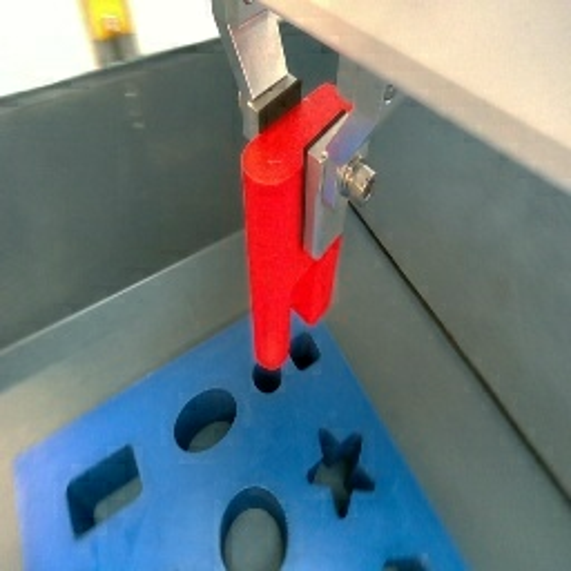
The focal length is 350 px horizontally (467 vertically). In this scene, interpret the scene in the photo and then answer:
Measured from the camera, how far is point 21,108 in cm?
25.3

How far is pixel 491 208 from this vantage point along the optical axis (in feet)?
1.061

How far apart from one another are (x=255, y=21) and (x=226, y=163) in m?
0.248

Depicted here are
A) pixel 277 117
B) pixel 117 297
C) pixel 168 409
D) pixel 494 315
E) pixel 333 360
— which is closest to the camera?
pixel 277 117

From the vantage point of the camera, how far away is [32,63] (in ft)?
0.968

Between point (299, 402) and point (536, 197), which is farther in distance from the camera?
point (536, 197)

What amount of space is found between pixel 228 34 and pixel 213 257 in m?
0.275

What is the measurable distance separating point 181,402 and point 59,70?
0.243 metres

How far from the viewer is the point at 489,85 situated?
6.1 cm

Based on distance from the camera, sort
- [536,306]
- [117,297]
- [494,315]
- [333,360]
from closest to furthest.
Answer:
[333,360] → [536,306] → [494,315] → [117,297]

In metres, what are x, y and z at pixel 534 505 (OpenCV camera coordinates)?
(0.206, 0.134, 0.279)

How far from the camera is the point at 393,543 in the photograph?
216 millimetres

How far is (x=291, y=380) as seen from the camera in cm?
26.4

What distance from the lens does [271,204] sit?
0.118 m

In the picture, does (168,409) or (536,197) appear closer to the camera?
(168,409)

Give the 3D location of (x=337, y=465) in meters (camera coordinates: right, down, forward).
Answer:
(0.047, 0.108, 0.278)

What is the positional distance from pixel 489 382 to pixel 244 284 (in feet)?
0.800

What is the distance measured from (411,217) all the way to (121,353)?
0.309 metres

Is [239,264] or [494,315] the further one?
[239,264]

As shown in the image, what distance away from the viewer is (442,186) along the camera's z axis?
35.2 centimetres

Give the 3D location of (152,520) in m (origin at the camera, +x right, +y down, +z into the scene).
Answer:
(-0.078, 0.110, 0.214)

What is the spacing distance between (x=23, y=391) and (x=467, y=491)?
379 millimetres

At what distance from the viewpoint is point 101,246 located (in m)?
0.325
